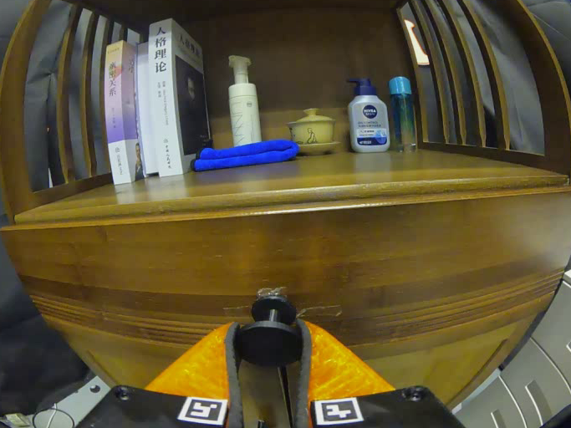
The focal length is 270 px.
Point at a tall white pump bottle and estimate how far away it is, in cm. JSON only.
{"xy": [243, 104], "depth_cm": 36.0}
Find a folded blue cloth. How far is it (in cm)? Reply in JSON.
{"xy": [246, 155], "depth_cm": 33.5}
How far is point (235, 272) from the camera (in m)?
0.159
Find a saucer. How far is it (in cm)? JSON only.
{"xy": [315, 148], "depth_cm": 38.6}
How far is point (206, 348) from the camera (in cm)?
11.4
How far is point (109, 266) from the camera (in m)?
0.168
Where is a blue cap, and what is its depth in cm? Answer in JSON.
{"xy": [400, 86], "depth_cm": 34.3}
